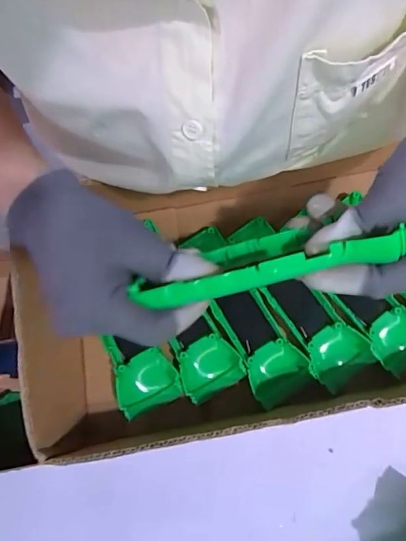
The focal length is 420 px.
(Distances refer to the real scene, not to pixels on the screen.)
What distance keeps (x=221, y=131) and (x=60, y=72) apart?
0.284 feet

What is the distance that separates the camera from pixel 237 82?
215 millimetres

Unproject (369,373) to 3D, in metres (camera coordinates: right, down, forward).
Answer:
(0.146, 0.087, 0.339)

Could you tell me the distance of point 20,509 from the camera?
13.40 inches

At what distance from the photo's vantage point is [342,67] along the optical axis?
0.20 meters

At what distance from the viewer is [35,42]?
0.716 feet

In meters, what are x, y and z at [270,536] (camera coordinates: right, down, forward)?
(0.053, 0.191, 0.301)

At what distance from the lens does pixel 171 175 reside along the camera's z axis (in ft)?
0.89

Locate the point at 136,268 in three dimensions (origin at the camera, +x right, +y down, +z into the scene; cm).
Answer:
(-3.3, -0.2, 24.8)

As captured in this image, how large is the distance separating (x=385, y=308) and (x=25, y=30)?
31.5 cm

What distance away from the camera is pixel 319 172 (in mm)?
381

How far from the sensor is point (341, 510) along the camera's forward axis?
299 millimetres

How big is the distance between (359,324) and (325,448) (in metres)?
0.10

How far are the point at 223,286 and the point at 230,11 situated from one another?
0.452 feet

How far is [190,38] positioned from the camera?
212 millimetres

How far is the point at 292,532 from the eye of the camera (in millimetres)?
300
